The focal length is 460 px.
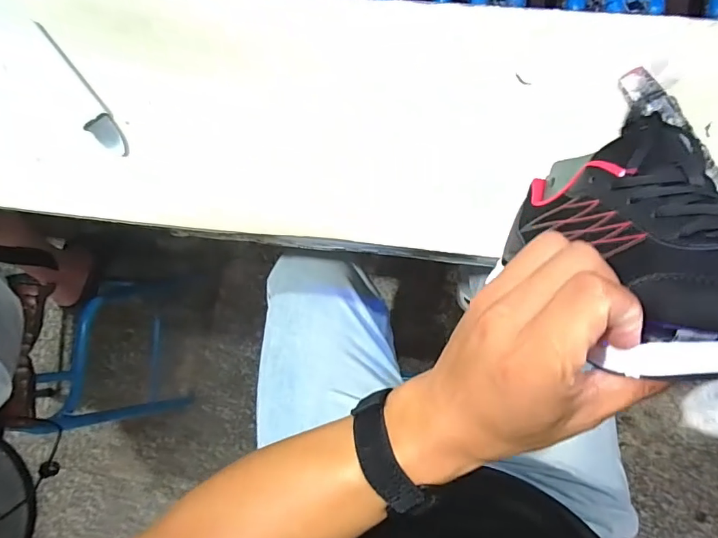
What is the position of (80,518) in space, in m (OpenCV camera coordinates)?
(-0.717, 0.644, 1.184)

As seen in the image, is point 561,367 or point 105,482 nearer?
point 561,367

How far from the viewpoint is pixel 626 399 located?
22.2cm

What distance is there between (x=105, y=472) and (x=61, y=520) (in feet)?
0.58

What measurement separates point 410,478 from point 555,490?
27.9 cm

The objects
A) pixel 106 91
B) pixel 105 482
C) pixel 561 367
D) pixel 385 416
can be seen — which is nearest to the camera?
pixel 561 367

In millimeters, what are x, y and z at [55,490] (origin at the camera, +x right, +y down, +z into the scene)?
(-772, 565, 1169)

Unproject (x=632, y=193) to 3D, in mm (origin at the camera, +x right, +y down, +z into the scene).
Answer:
(156, -43, 258)

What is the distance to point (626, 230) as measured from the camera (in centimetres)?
25.0

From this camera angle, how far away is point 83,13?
1.478ft

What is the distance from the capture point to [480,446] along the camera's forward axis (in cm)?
24.0

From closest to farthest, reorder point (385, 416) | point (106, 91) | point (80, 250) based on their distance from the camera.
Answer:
point (385, 416), point (106, 91), point (80, 250)

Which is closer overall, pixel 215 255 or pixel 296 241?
pixel 296 241

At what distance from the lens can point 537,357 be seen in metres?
0.20

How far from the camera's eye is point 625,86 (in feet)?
1.27

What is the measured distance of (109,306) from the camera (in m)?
1.10

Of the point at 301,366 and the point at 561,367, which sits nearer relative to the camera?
the point at 561,367

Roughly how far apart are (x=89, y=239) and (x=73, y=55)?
2.306 feet

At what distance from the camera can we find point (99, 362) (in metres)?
1.16

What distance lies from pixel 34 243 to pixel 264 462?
848 millimetres

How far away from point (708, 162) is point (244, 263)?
100.1cm

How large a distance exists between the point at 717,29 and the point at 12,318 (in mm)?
885

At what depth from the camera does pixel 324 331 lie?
579 millimetres
